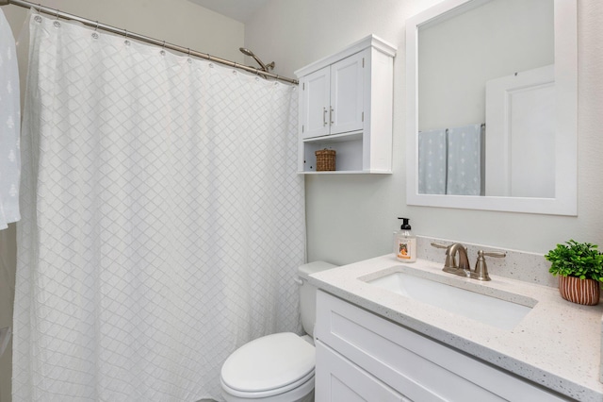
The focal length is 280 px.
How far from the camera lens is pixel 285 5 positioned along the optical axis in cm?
206

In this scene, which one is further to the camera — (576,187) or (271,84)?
(271,84)

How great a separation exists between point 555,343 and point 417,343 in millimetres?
279

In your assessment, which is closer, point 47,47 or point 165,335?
point 47,47

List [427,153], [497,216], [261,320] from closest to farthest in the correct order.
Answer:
[497,216], [427,153], [261,320]

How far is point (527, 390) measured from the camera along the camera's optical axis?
55 centimetres

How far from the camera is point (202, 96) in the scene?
5.03 ft

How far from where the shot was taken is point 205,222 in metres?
1.57

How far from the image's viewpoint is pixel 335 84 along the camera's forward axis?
1453mm

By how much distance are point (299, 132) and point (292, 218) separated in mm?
558

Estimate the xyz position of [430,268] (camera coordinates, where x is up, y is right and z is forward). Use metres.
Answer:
(-0.27, 0.52, 1.16)

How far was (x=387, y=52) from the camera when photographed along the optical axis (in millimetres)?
1332

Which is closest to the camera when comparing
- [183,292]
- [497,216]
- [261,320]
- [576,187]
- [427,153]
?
[576,187]

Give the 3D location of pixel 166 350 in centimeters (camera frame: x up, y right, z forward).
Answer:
(-77, -70, 146)

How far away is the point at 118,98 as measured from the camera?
1.31 meters

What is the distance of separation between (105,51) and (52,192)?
666 mm

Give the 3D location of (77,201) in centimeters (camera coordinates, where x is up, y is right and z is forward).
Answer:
(0, -98, 124)

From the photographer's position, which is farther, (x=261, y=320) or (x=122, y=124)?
(x=261, y=320)

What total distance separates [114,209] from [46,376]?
2.40 ft

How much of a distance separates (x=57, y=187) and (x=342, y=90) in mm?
1347

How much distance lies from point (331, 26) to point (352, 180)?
95 cm

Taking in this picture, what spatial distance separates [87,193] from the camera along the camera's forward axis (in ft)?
4.14

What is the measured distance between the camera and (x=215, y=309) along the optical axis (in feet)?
5.22
